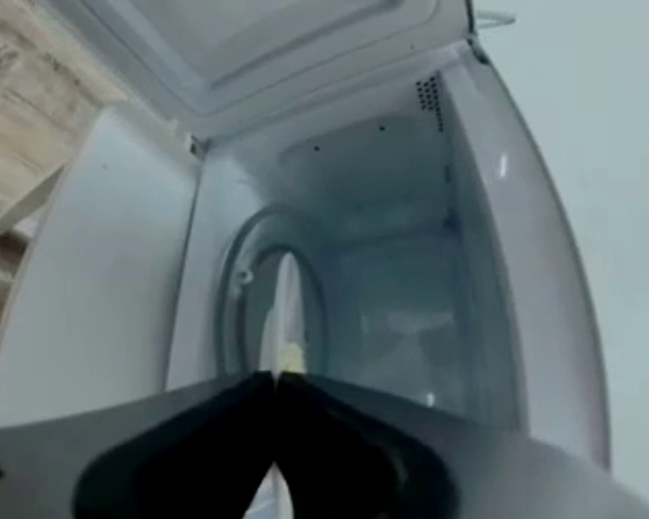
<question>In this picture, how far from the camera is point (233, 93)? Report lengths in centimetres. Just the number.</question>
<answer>20.4</answer>
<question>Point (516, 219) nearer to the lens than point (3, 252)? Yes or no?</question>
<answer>Yes</answer>
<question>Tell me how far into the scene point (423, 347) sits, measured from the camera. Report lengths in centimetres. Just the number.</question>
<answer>38.4</answer>
